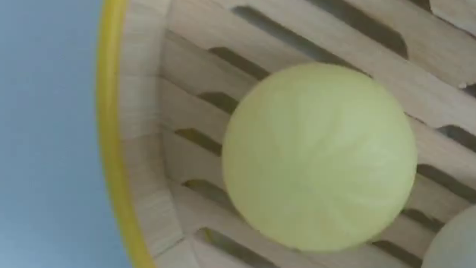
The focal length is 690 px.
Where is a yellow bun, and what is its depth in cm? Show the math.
Pixel: (318, 156)
Endpoints: (226, 131), (413, 184)
Apparent size = sqrt((413 - 226)^2 + (184 - 131)^2) = 194 px
True size ≈ 5.5 cm
Distance from the camera = focal length * true size / apparent size = 690 * 5.5 / 194 = 19.6 cm
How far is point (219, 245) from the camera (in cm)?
23.2
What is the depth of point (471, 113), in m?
0.204
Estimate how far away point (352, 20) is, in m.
0.203
